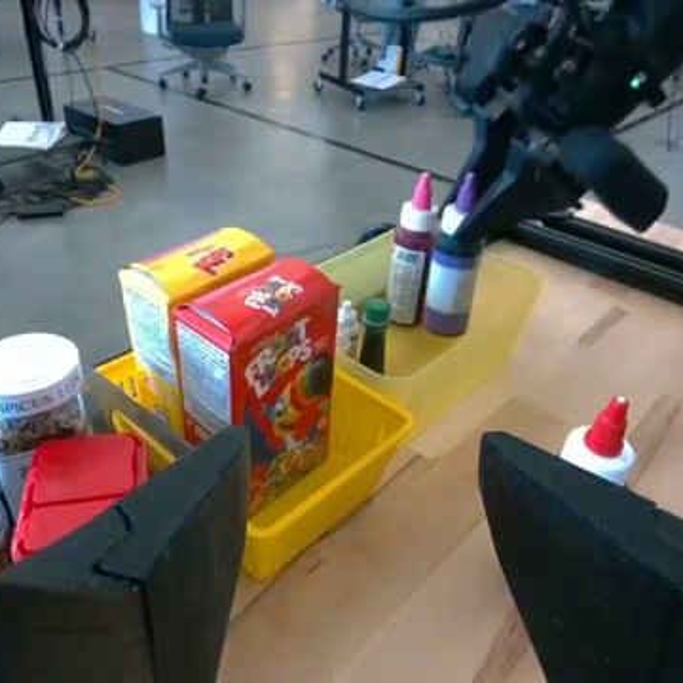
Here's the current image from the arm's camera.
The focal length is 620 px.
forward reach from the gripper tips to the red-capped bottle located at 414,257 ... 14.3 inches
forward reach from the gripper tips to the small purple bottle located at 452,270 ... 13.0 inches
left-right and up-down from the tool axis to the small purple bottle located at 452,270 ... right by 3.5 inches, down by 1.7 inches
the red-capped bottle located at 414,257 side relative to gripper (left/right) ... right
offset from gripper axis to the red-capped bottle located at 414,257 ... right by 2.6 inches, down by 1.5 inches
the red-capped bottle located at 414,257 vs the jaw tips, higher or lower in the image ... higher
